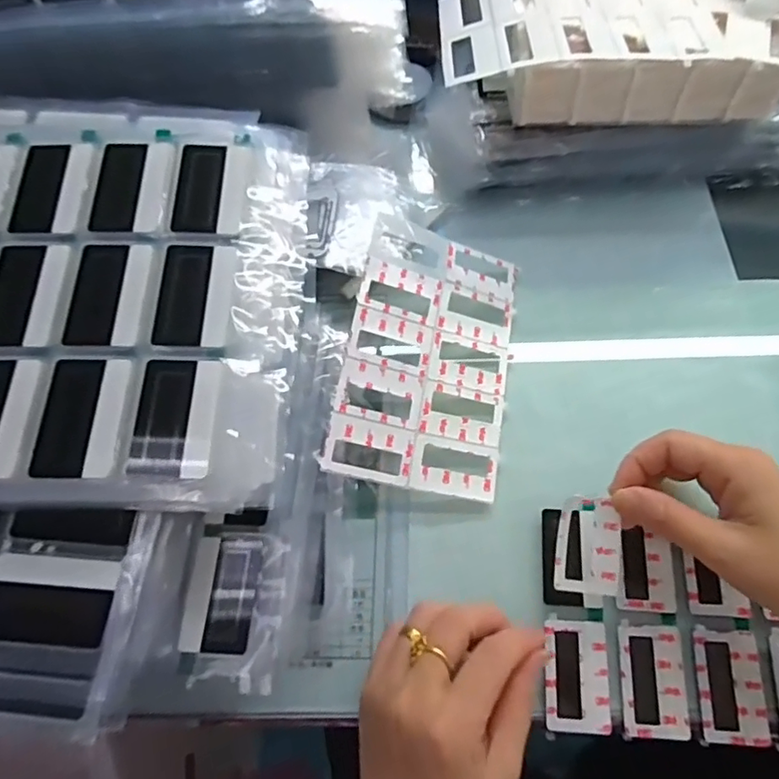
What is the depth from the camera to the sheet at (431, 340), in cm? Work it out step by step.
Opposite edges: (451, 239), (400, 487)
Real span across the line of sight ≈ 16.4 cm
Span in the image = √((451 - 400)² + (487 - 239)²) = 253 px
Focal length ≈ 550 px
Distance = focal length · real span / span in the image = 550 · 16.4 / 253 = 35.7 cm
